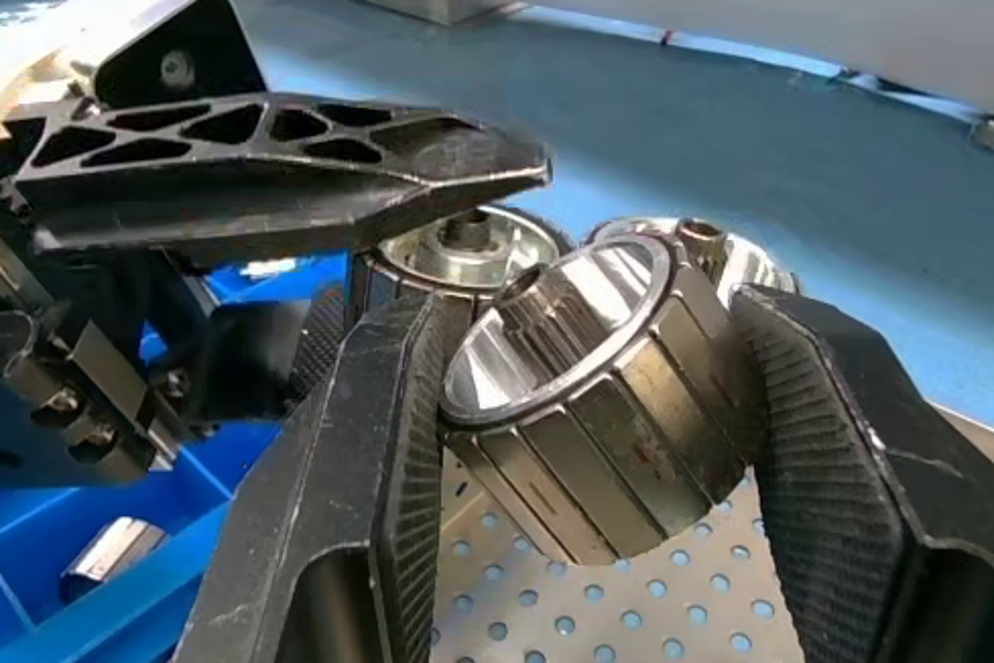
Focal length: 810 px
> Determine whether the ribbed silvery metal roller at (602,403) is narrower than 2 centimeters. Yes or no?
no
